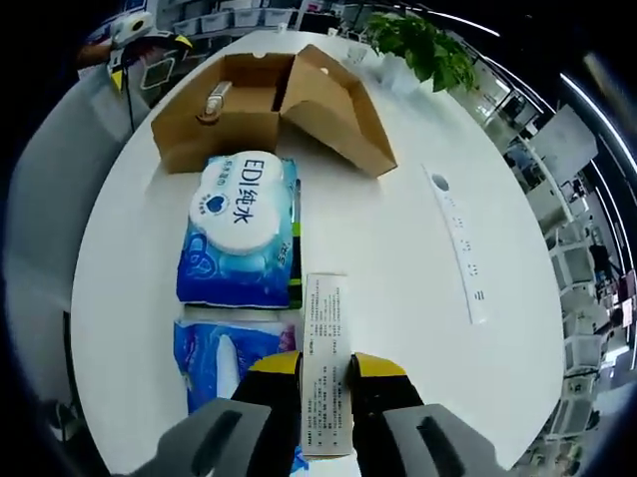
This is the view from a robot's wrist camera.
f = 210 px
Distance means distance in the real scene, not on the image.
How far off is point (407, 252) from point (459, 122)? 72.6 centimeters
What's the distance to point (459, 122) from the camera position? 58.9 centimeters
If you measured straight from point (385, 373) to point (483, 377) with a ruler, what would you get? 27.6 centimeters
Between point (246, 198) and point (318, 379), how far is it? 13.4 centimeters
